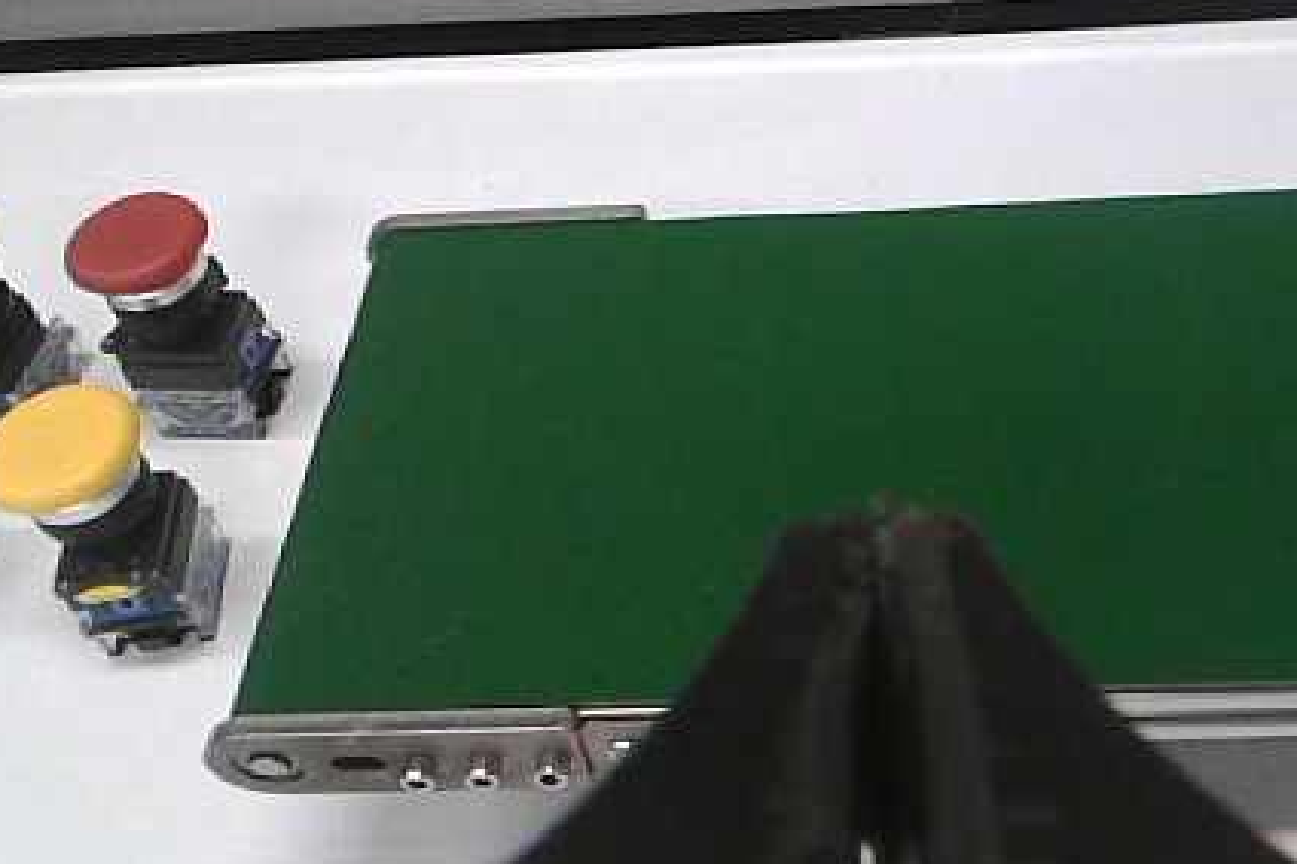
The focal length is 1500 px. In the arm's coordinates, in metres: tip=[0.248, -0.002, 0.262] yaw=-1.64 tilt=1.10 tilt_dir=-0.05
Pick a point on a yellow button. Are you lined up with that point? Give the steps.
Yellow button: at (62, 447)
Spot straight below the gripper: below the image
Gap right in the image ~ -0.196 m
Gap up in the image ~ 0.164 m
Image right, in the arm's axes = (cos(yaw), sin(yaw)) = (cos(-1.64), sin(-1.64)) = (-0.069, -0.998)
Image up, in the arm's axes = (-sin(yaw), cos(yaw)) = (0.998, -0.069)
Move = gap right * image right + gap up * image up = -0.196 * (-0.069, -0.998) + 0.164 * (0.998, -0.069) = (0.177, 0.184) m
Goal = tip + move = (0.248, -0.002) + (0.177, 0.184) = (0.425, 0.182) m
Distance to move = sqrt(0.177**2 + 0.184**2) = 0.255 m
Lined up (within 0.02 m)? 0.255 >= 0.02, so no
